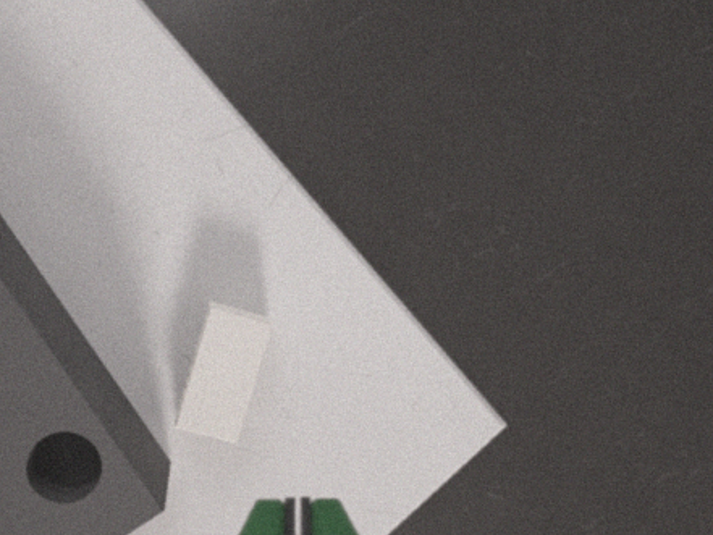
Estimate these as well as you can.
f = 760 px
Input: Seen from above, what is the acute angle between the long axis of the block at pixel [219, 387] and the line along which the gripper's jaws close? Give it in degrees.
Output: 72°
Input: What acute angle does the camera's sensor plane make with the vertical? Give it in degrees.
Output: 78°
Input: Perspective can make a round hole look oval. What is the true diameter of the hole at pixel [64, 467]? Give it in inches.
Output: 0.8 inches
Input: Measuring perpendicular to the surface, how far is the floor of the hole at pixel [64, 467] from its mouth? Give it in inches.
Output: 0.5 inches
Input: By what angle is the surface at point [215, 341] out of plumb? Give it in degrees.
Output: 90°
